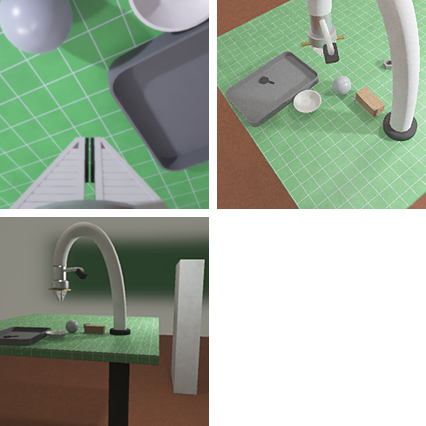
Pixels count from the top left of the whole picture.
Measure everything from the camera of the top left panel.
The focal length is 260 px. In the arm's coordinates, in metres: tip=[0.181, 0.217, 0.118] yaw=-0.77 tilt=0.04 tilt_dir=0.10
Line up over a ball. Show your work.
Ball: at (36, 24)
Spot straight below the gripper: (85, 39)
Error right in the picture ≈ -0.033 m
Error up in the picture ≈ 0.037 m
Picture right, in the arm's axes = (cos(yaw), sin(yaw)) = (cos(-0.77), sin(-0.77)) = (0.718, -0.696)
Picture up, in the arm's axes = (-sin(yaw), cos(yaw)) = (0.696, 0.718)
Move = error right × picture right + error up × picture up = -0.033 × (0.718, -0.696) + 0.037 × (0.696, 0.718) = (0.002, 0.050) m
New position = tip + move = (0.181, 0.217) + (0.002, 0.050) = (0.183, 0.267) m
Distance to move = √(0.002² + 0.050²) = 0.050 m
Lined up to begin with (within 0.02 m)? 0.050 ≥ 0.02, so no
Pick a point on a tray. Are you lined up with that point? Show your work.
Tray: at (199, 86)
Spot straight below the gripper: (85, 39)
Error right in the picture ≈ 0.121 m
Error up in the picture ≈ -0.055 m
Picture right, in the arm's axes = (cos(yaw), sin(yaw)) = (cos(-0.77), sin(-0.77)) = (0.718, -0.696)
Picture up, in the arm's axes = (-sin(yaw), cos(yaw)) = (0.696, 0.718)
Move = error right × picture right + error up × picture up = 0.121 × (0.718, -0.696) + (-0.055) × (0.696, 0.718) = (0.049, -0.124) m
New position = tip + move = (0.181, 0.217) + (0.049, -0.124) = (0.230, 0.093) m
Distance to move = √(0.049² + (-0.124)²) = 0.133 m
Lined up (within 0.02 m)? 0.133 ≥ 0.02, so no
